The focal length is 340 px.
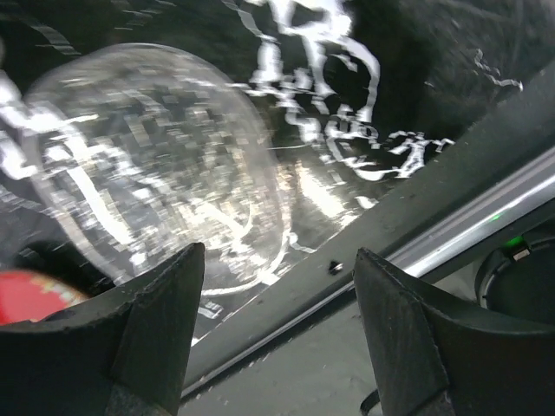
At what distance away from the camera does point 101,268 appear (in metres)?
0.254

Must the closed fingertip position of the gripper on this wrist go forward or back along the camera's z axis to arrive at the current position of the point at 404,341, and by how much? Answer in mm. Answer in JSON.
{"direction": "back", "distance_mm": 59}

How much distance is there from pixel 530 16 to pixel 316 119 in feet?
0.301

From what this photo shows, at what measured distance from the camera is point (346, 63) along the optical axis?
0.497ft

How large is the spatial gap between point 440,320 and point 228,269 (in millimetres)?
171

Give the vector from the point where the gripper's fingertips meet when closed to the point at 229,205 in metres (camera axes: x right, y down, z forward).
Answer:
(-0.029, -0.023, 0.053)

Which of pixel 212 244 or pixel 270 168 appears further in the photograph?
pixel 212 244

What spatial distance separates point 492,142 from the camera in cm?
16.2

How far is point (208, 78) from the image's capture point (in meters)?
0.167

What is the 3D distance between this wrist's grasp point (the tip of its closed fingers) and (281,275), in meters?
0.075

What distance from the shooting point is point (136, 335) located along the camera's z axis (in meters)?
0.082

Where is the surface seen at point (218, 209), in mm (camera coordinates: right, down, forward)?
(-37, -1, 205)

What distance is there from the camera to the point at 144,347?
86 millimetres

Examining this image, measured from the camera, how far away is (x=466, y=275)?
0.593 feet

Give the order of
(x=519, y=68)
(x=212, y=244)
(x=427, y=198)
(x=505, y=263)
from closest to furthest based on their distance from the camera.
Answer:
(x=519, y=68) → (x=505, y=263) → (x=427, y=198) → (x=212, y=244)

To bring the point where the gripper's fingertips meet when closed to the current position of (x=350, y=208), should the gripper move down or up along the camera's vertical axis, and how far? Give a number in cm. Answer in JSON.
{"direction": "up", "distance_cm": 2.1}

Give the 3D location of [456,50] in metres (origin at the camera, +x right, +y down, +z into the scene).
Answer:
(0.073, -0.067, 0.140)

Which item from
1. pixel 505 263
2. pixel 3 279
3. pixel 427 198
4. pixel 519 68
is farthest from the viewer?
pixel 3 279

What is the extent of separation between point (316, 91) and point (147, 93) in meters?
0.089

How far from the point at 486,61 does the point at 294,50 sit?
0.266 feet

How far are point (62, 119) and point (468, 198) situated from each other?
0.238 metres

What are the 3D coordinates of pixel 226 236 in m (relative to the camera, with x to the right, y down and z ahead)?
(-0.034, 0.015, 0.215)

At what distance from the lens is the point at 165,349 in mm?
102

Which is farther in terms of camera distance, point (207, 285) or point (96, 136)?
point (207, 285)

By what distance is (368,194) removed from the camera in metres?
0.181

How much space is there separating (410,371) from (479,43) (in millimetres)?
130

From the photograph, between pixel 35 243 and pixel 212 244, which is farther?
pixel 35 243
